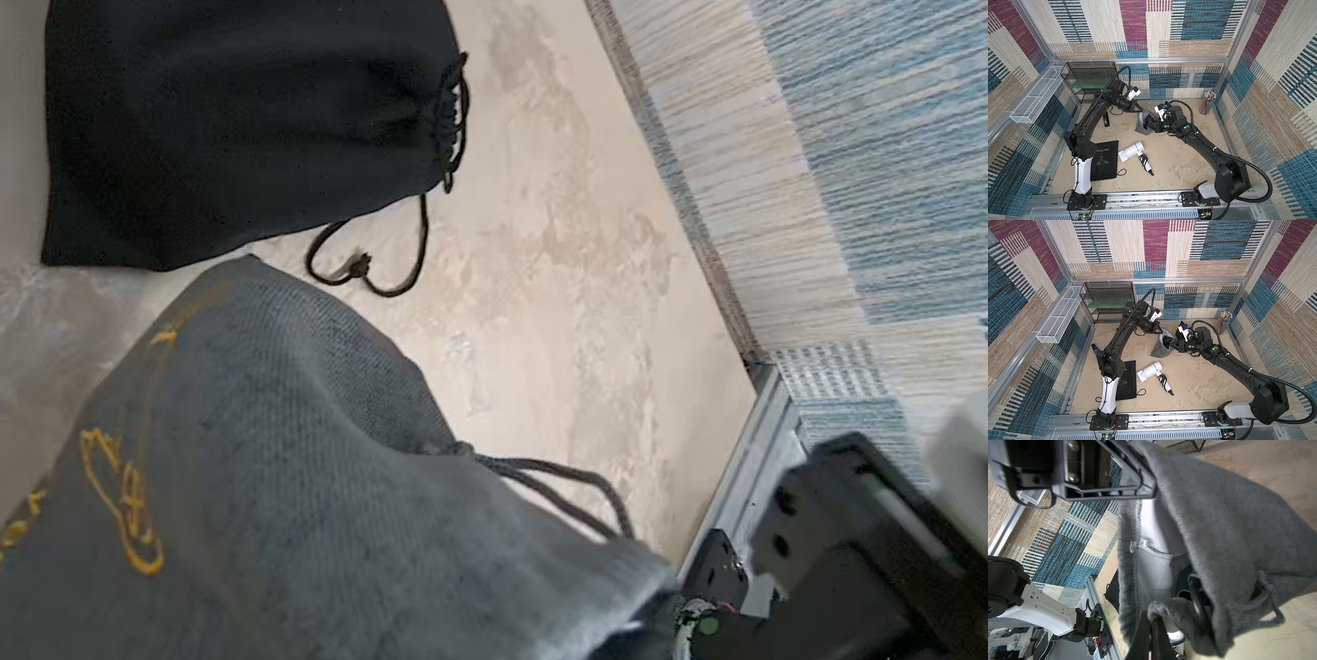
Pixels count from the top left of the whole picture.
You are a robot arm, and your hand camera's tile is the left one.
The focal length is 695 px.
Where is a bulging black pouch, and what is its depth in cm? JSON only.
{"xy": [219, 63], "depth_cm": 28.4}
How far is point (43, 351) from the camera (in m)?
0.302
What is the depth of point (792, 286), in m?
0.677
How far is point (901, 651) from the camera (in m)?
0.160
